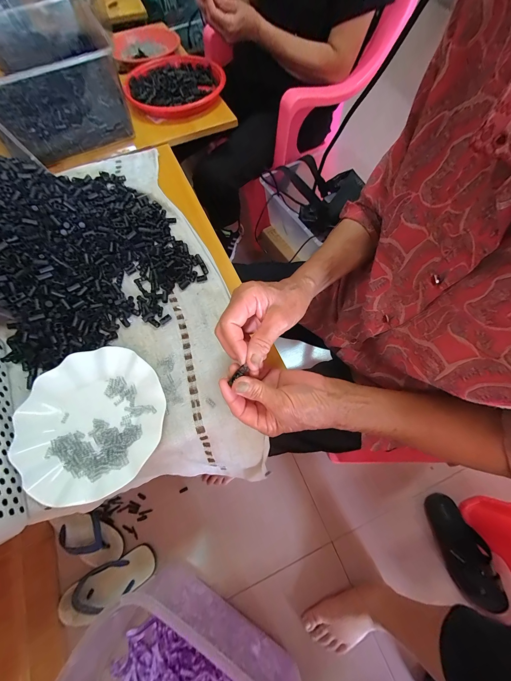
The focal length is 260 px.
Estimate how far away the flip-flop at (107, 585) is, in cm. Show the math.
Edge pixels: (60, 620), (153, 551)
Real size ≈ 29.4 cm
Apparent size = sqrt((153 - 60)^2 + (620 - 551)^2) = 116 px
Depth = focal length * real size / apparent size = 260 * 29.4 / 116 = 65.9 cm
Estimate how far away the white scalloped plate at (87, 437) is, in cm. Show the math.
Edge pixels: (87, 351), (87, 504)
Real size ≈ 19.8 cm
Apparent size = 504 - 351 = 153 px
Depth = focal length * real size / apparent size = 260 * 19.8 / 153 = 33.6 cm
